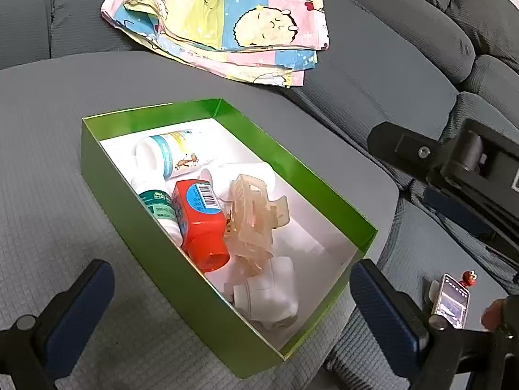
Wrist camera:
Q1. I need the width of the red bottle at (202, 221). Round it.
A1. 4 cm

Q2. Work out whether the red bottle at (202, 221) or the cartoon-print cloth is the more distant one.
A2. the cartoon-print cloth

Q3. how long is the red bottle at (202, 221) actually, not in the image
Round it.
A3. 8 cm

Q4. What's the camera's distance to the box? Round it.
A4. 32 cm

